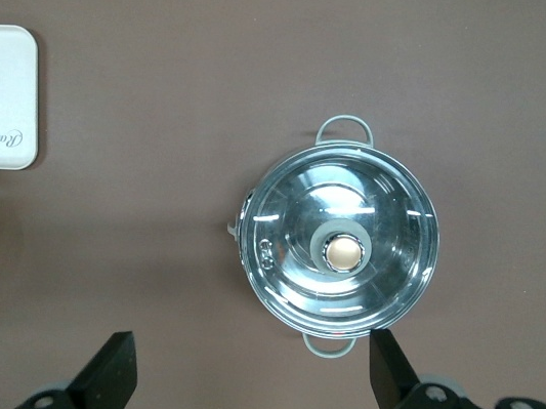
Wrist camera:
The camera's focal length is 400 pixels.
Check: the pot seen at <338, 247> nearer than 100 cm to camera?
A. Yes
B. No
A.
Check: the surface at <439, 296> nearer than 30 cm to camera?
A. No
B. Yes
A.
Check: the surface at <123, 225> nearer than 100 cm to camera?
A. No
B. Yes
B.
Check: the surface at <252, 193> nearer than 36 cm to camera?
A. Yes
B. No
B.
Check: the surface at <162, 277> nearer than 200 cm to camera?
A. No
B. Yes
B.
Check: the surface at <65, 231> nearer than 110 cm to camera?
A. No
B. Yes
B.
